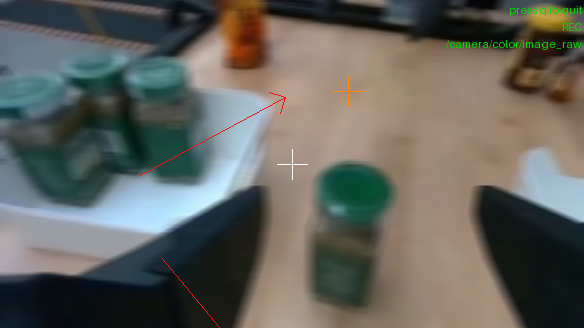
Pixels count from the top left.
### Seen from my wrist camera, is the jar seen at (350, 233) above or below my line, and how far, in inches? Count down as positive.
2.4

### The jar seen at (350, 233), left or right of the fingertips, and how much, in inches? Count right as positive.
-0.1

